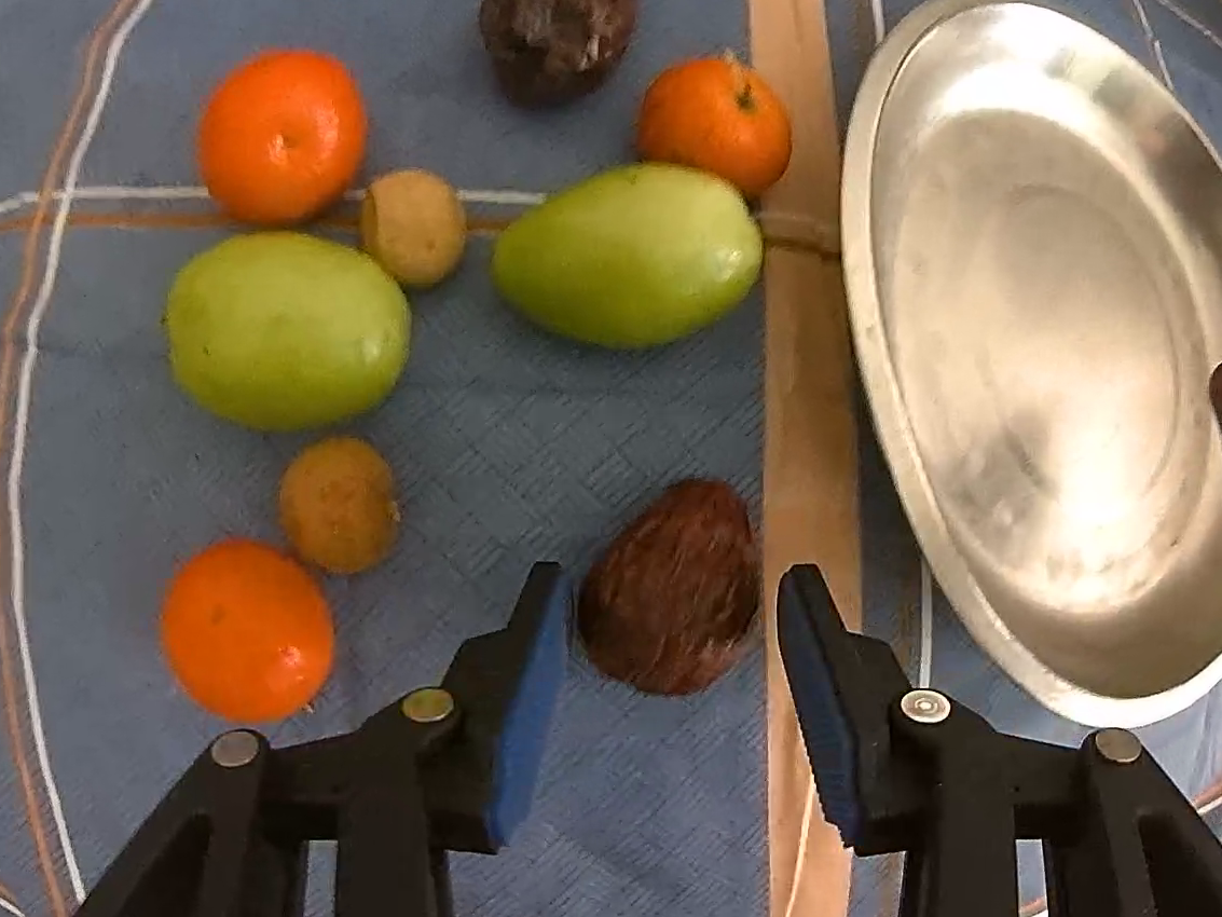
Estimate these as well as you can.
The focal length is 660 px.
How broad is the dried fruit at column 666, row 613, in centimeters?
4.0 centimeters.
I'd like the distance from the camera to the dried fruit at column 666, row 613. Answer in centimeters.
11.6 centimeters.
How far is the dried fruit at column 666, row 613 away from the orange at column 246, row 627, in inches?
3.0 inches.
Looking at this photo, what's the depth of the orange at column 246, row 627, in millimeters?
95 millimeters.
